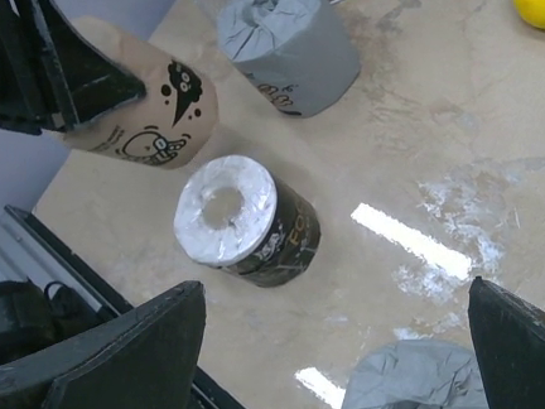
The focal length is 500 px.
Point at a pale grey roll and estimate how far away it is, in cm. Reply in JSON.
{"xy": [283, 33], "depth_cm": 44.6}
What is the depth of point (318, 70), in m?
0.493
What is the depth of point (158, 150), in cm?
43.2
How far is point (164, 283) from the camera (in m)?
0.555
